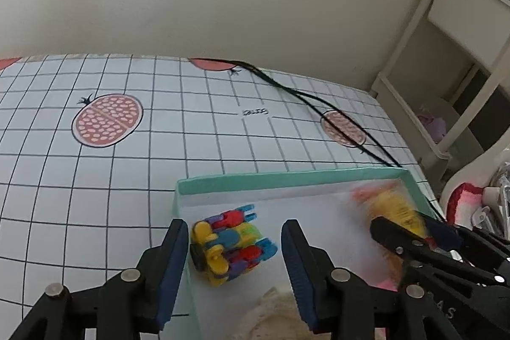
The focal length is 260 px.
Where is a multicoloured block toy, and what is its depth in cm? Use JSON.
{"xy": [225, 248], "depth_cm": 12.9}
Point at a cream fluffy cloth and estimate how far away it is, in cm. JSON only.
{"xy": [272, 334], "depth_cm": 10.0}
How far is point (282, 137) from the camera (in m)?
0.25
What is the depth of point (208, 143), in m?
0.22
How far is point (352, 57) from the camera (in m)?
0.43
